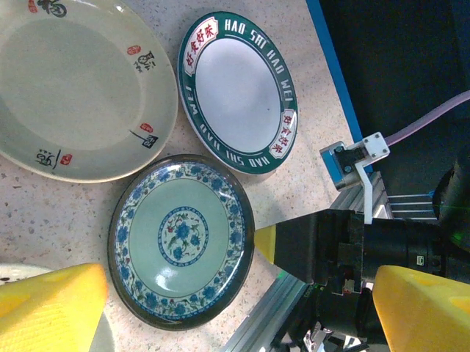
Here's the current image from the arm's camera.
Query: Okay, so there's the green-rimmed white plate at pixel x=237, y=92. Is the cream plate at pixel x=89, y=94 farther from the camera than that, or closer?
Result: Closer
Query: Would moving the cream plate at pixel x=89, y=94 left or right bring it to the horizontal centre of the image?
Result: Right
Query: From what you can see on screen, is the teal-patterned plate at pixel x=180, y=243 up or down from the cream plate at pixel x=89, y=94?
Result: Down
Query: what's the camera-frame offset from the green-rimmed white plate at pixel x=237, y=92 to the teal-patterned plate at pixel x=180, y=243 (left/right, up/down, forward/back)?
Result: Left 5.3 cm, then down 15.8 cm, then back 6.9 cm
